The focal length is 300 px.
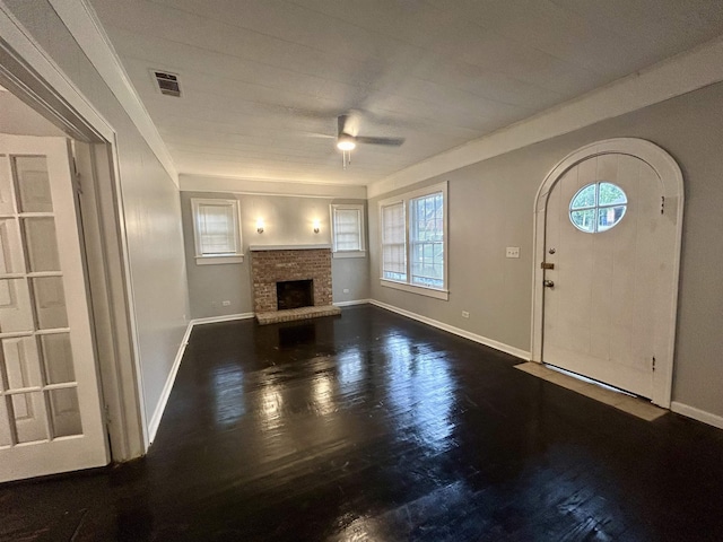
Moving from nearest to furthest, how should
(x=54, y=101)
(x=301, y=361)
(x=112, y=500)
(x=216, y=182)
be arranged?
(x=54, y=101) → (x=112, y=500) → (x=301, y=361) → (x=216, y=182)

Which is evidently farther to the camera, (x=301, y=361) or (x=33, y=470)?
(x=301, y=361)

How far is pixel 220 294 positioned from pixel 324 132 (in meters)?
3.67

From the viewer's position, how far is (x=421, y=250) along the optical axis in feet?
16.9

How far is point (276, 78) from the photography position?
226 centimetres

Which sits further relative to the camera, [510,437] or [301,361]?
[301,361]

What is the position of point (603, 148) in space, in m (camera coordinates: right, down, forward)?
(2.08, -1.05, 2.61)

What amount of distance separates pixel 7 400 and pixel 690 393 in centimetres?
447

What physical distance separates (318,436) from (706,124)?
344 cm

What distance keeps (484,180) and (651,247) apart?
1.86m

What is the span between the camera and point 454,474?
1.76 metres

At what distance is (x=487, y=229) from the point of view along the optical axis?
3.82 meters

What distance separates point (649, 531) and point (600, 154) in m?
2.66

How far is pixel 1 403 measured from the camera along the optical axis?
1705 mm

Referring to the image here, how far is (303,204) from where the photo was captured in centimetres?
612

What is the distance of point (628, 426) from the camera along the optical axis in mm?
2178

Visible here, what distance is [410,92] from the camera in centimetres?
250

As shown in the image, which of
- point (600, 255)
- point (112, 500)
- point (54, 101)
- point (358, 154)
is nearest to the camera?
point (54, 101)

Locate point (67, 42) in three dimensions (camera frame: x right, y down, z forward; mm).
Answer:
(-1329, -1033, 1368)

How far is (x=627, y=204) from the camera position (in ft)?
8.28

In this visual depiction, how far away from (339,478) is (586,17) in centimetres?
299

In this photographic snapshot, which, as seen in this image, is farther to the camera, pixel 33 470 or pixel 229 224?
pixel 229 224

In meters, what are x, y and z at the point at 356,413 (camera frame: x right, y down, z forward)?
(-0.04, 1.14, 2.42)
